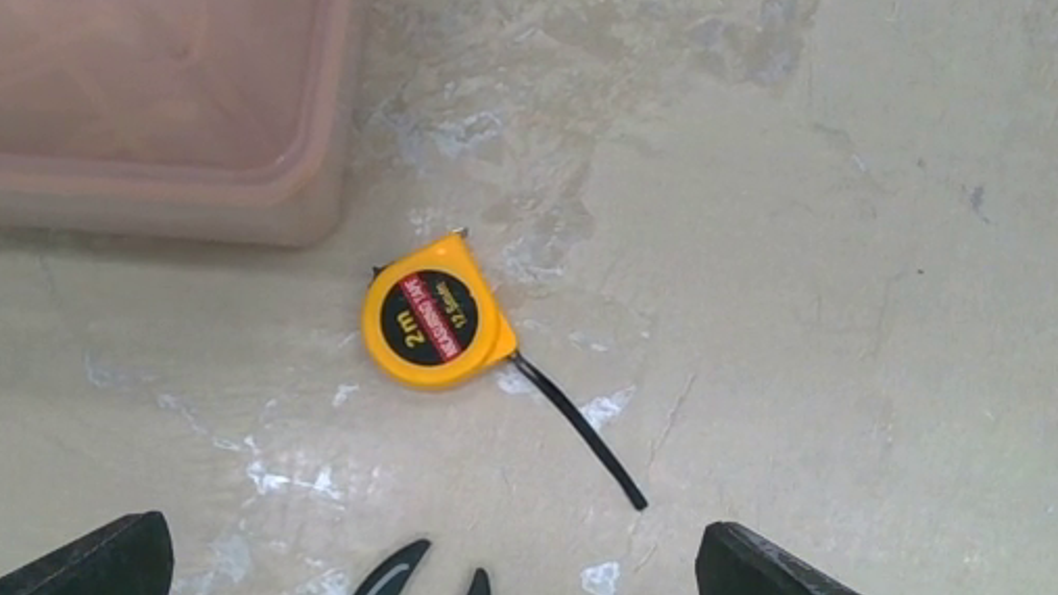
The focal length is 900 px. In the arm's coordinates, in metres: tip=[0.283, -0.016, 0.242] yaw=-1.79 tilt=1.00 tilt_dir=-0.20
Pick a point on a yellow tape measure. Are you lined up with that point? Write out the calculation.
Yellow tape measure: at (435, 316)
Going straight down, the gripper lands at: (470, 534)
Gap right in the image ≈ -0.015 m
Gap up in the image ≈ 0.089 m
Image right, in the arm's axes = (cos(yaw), sin(yaw)) = (cos(-1.79), sin(-1.79)) = (-0.217, -0.976)
Image up, in the arm's axes = (-sin(yaw), cos(yaw)) = (0.976, -0.217)
Move = gap right × image right + gap up × image up = -0.015 × (-0.217, -0.976) + 0.089 × (0.976, -0.217) = (0.090, -0.005) m
New position = tip + move = (0.283, -0.016) + (0.090, -0.005) = (0.373, -0.021) m
Distance to move = √(0.090² + (-0.005)²) = 0.090 m
Lined up (within 0.02 m)? 0.090 ≥ 0.02, so no
